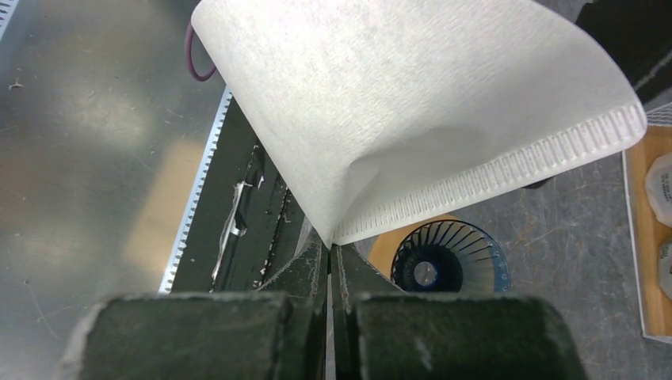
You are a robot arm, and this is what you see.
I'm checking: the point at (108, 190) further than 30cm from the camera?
Yes
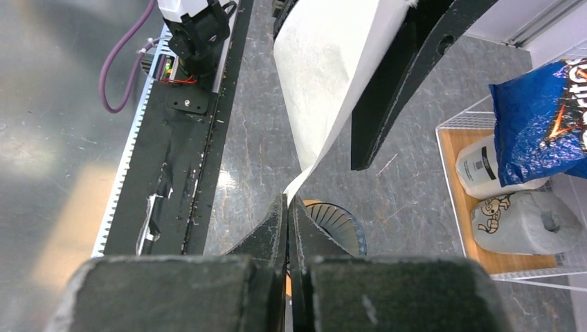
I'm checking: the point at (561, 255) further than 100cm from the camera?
No
